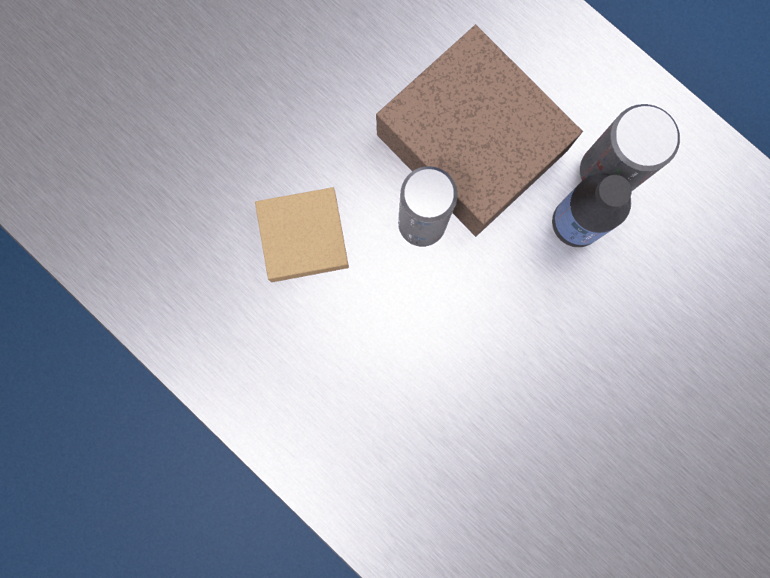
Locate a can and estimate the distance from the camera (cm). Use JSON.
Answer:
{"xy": [425, 205], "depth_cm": 67.7}

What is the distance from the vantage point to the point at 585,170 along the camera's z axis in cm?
79.3

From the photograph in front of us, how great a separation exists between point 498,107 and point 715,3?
1.283 m

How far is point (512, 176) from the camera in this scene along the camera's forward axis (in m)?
0.749

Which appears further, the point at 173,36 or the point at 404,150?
the point at 173,36

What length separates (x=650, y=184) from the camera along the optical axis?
0.817 m

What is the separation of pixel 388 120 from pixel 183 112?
0.241 metres

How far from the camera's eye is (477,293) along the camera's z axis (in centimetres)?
80.2

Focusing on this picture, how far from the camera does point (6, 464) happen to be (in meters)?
1.611

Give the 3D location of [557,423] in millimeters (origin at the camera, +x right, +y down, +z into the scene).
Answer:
(184, 143, 785)

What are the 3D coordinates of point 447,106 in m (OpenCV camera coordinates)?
(0.065, -0.188, 0.758)

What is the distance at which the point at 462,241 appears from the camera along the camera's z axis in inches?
31.86

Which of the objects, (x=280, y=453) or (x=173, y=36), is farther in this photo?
(x=173, y=36)

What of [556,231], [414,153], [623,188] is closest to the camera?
[623,188]

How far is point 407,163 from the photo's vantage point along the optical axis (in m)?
0.806

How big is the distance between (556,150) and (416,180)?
0.551ft

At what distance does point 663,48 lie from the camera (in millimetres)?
1728

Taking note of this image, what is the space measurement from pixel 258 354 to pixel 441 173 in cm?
28.2
